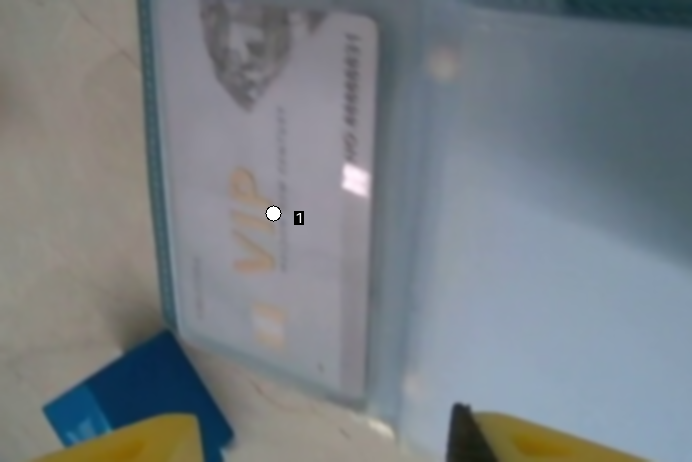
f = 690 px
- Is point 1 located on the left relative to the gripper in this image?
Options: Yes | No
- Yes
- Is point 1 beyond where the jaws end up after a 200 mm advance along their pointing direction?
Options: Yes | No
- No
